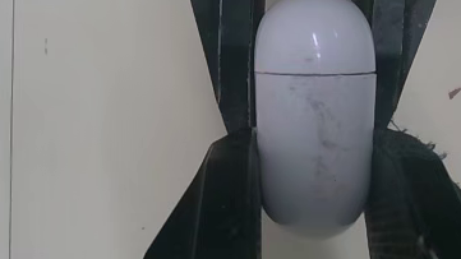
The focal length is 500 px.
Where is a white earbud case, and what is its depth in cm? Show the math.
Position in the image: (314, 125)
Opposite edges: (256, 114), (373, 114)
Size in the image = 373 - 256 = 117 px
Actual size ~ 2.0 cm
Depth = focal length * actual size / size in the image = 500 * 2.0 / 117 = 8.5 cm
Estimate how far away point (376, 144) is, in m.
0.09
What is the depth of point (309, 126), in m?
0.08
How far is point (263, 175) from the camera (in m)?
0.09
